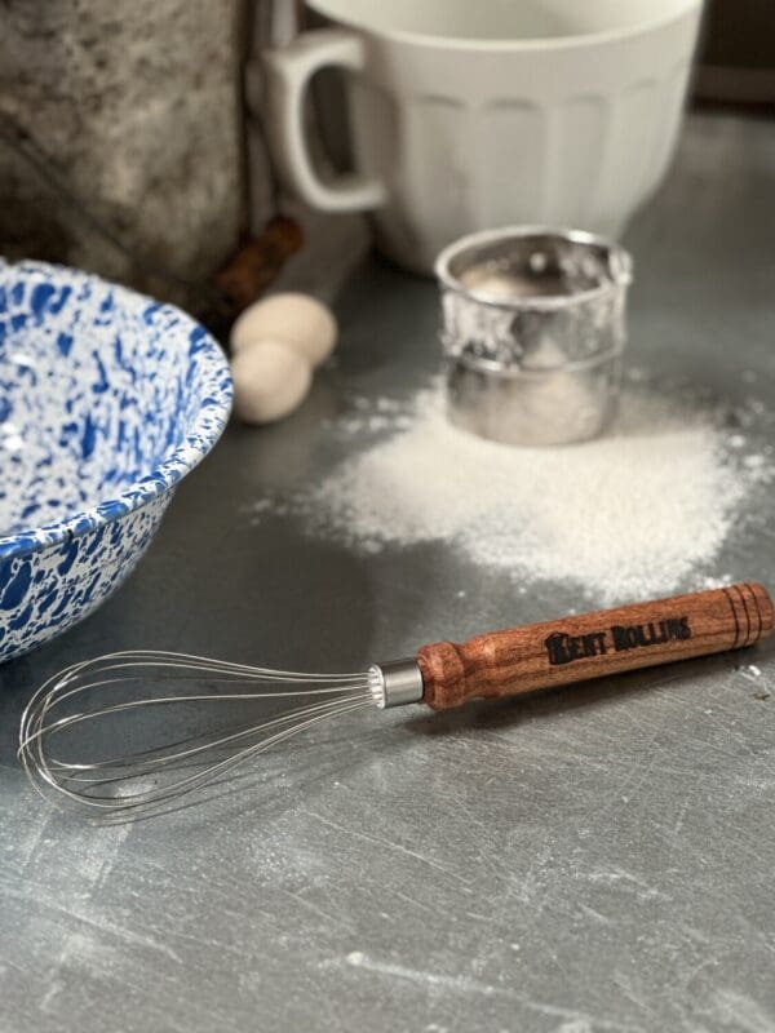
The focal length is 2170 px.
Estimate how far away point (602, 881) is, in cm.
71.1
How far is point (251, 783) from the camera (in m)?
0.750
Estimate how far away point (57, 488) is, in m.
0.896
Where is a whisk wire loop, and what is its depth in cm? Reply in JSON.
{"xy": [176, 756], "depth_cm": 76.0}
